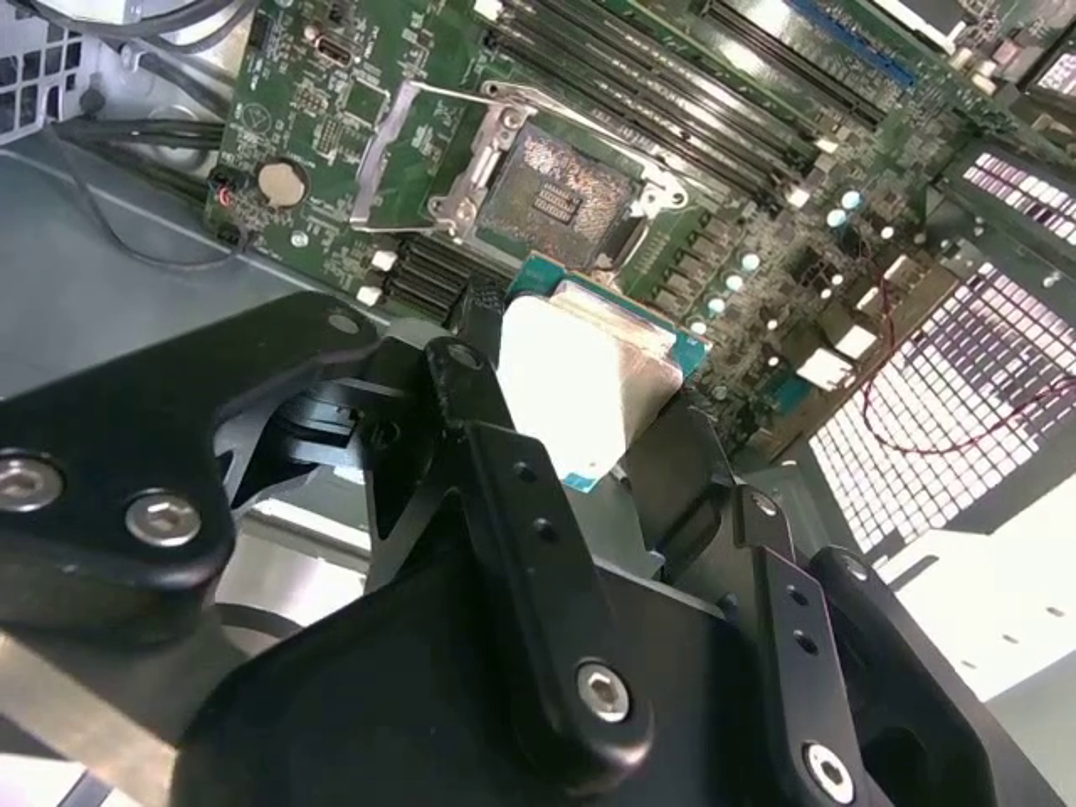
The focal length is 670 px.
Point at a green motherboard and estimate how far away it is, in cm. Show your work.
Position in the image: (730, 160)
Edges: (214, 227), (922, 227)
Span in pixels = 922 - 214 = 708 px
Real span ≈ 32.8 cm
Depth = focal length · real span / span in pixels = 670 · 32.8 / 708 = 31.0 cm
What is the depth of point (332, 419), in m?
0.10
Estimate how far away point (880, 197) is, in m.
0.30
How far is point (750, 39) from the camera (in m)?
0.26
